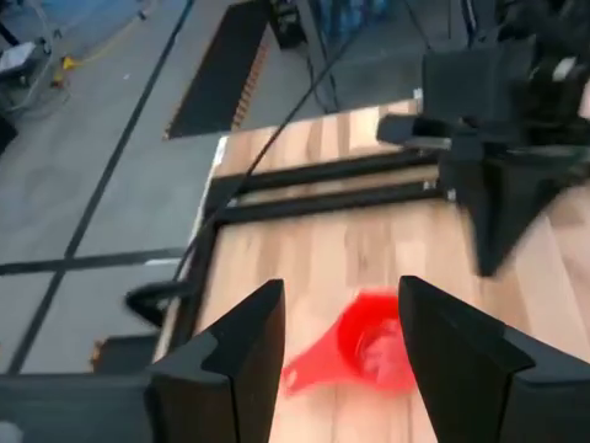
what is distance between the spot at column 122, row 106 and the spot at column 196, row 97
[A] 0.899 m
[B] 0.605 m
B
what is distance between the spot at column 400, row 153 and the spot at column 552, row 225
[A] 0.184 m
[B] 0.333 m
A
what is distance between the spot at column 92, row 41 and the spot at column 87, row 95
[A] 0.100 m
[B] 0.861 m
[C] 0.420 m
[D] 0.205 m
B
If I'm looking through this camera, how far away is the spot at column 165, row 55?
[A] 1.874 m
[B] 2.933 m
B
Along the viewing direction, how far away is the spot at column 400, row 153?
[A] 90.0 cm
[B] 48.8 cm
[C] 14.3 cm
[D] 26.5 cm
B
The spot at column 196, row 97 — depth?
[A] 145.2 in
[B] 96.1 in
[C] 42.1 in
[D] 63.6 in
B
